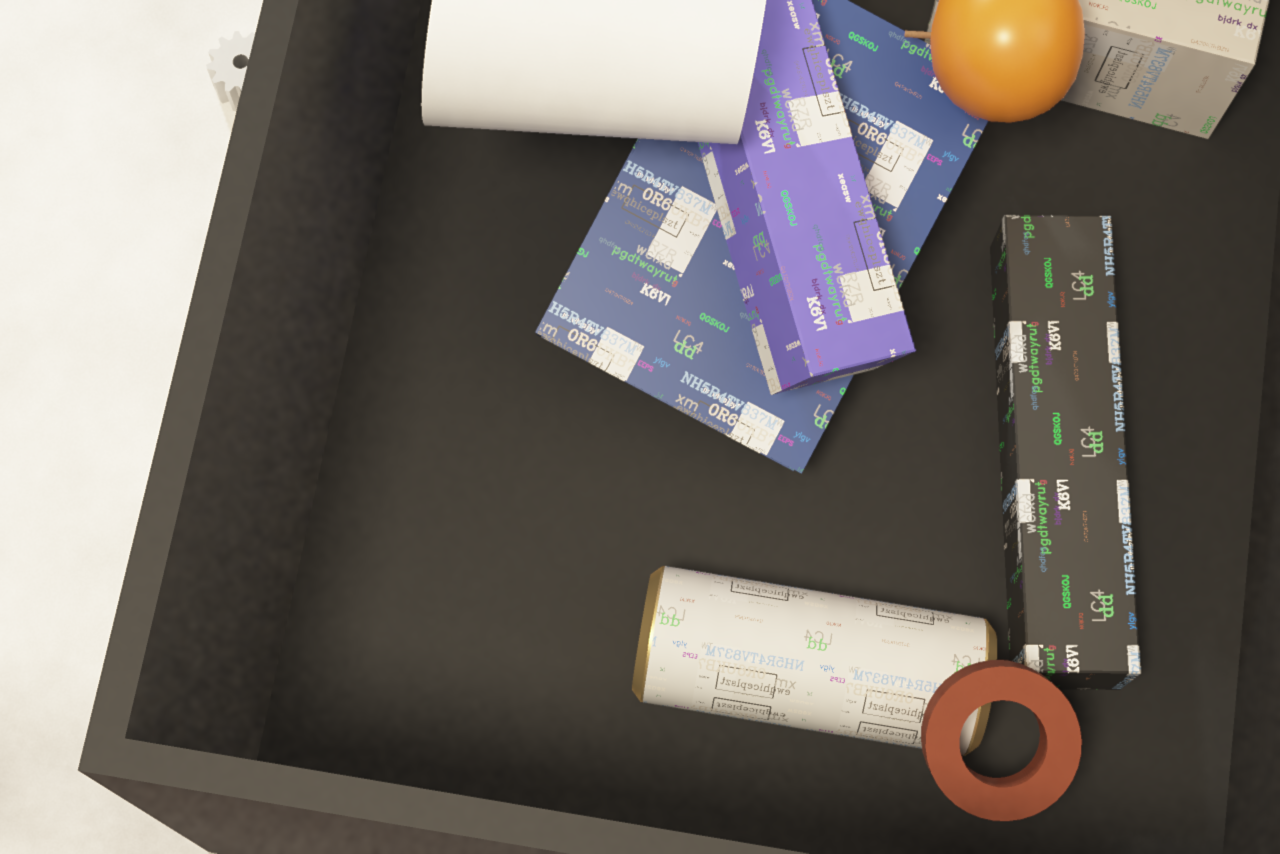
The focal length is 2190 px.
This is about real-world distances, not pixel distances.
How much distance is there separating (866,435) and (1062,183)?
14.2cm

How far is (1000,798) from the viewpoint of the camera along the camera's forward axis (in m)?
0.797

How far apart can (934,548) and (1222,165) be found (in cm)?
21.3

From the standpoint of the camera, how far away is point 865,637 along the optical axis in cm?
82.1

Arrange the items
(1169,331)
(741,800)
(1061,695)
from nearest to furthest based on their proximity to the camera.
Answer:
1. (1061,695)
2. (741,800)
3. (1169,331)

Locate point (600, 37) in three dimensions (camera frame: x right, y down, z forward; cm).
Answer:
(-1.3, -13.1, 73.4)

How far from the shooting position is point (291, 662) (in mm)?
868

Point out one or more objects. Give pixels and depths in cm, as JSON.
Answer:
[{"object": "can", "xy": [802, 656], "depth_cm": 81.8}]

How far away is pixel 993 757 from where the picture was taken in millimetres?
861

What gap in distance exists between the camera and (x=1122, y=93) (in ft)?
3.030

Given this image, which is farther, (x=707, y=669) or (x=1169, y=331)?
(x=1169, y=331)

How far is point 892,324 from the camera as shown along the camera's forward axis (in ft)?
2.642

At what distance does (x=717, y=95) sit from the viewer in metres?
0.745

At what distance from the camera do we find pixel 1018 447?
0.860 metres

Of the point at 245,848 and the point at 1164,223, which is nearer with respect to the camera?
the point at 245,848

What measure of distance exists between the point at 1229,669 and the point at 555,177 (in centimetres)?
34.3

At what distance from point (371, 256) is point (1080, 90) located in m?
0.309

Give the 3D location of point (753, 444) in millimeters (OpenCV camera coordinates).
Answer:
(44, 7, 855)
